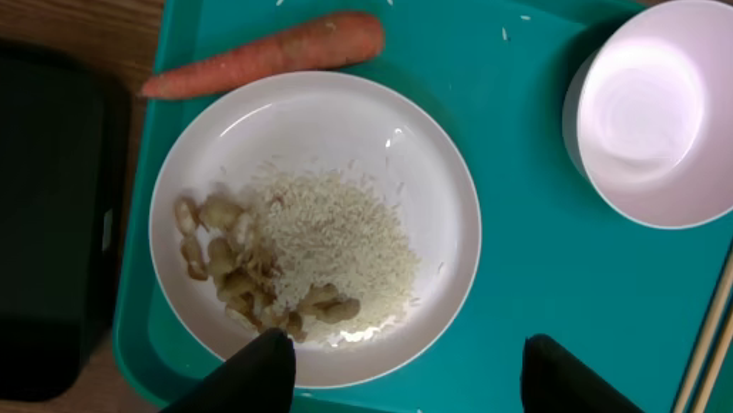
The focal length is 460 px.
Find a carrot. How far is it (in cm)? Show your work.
Position in the image: (338, 40)
Edge pixels: (141, 88), (381, 28)
Span in the image = √((381 − 141)² + (88 − 28)²) = 247 px
Physical span ≈ 12.6 cm
Depth = focal length × physical span / span in the image = 460 × 12.6 / 247 = 23.5 cm
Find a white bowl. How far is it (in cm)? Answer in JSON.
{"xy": [675, 104], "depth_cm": 28.4}
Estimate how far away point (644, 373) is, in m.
0.32
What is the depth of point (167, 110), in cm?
25.2
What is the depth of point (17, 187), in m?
0.26
